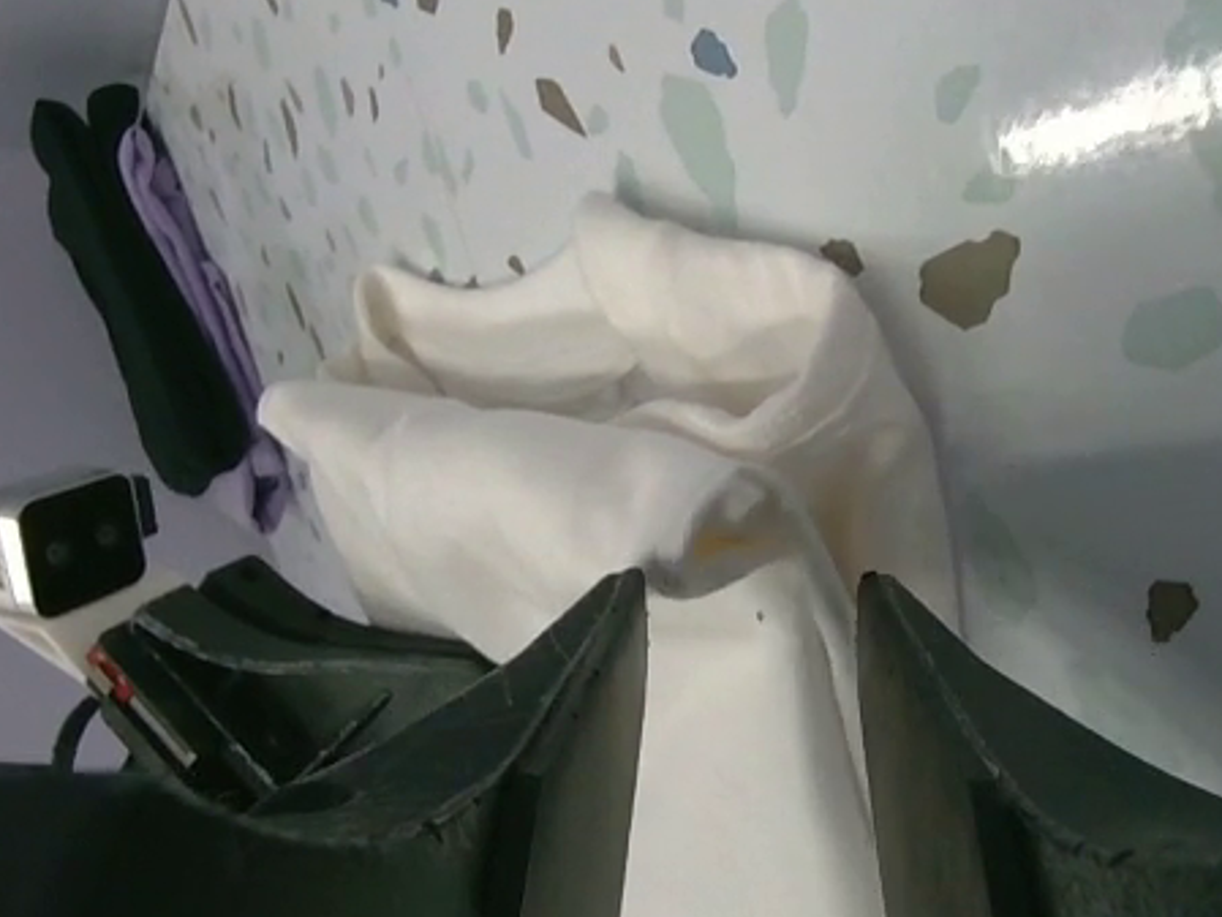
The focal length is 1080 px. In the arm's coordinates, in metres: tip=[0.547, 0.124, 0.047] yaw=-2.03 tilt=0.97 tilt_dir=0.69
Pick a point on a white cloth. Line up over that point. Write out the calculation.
White cloth: at (787, 444)
Spot straight below the gripper: (864, 539)
Offset right in the picture ≈ -0.009 m
Offset up in the picture ≈ 0.016 m
Picture right, in the arm's axes = (cos(yaw), sin(yaw)) = (cos(-2.03), sin(-2.03)) = (-0.443, -0.896)
Picture up, in the arm's axes = (-sin(yaw), cos(yaw)) = (0.896, -0.443)
Move = offset right × picture right + offset up × picture up = -0.009 × (-0.443, -0.896) + 0.016 × (0.896, -0.443) = (0.018, 0.001) m
Goal = tip + move = (0.547, 0.124) + (0.018, 0.001) = (0.565, 0.125) m
Distance to move = √(0.018² + 0.001²) = 0.018 m
Lined up to begin with (within 0.02 m)? 0.018 < 0.02, so yes
